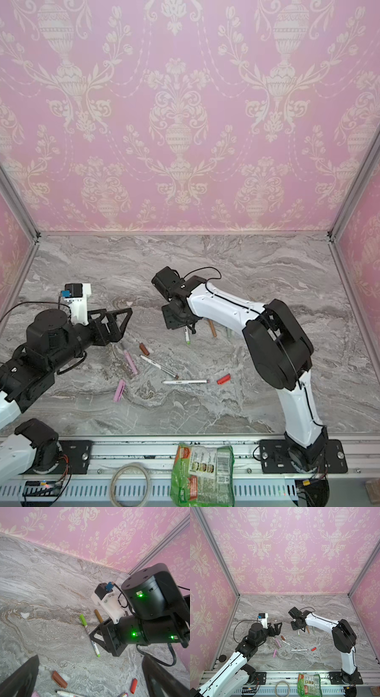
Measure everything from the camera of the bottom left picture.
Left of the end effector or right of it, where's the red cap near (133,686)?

Right

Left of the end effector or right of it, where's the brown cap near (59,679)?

Left

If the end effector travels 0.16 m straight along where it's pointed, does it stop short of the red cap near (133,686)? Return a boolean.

False

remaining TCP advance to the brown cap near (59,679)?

Around 0.079 m

